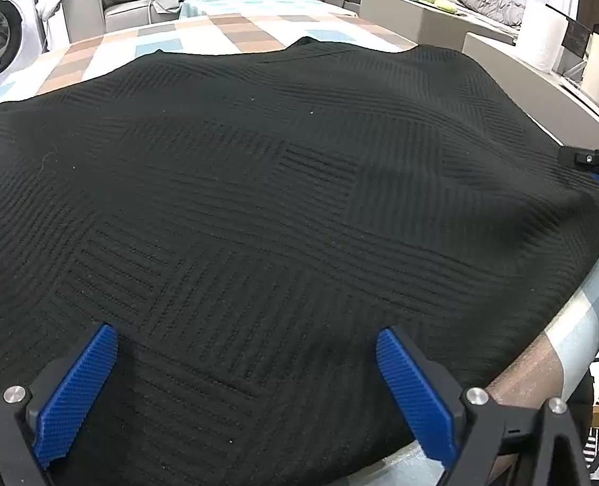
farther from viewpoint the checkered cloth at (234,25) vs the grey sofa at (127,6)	the grey sofa
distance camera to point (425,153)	21 cm
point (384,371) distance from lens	11 cm
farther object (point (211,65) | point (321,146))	point (211,65)
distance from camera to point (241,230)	15 cm
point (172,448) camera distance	9 cm
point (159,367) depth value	11 cm
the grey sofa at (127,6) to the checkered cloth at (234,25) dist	141 cm
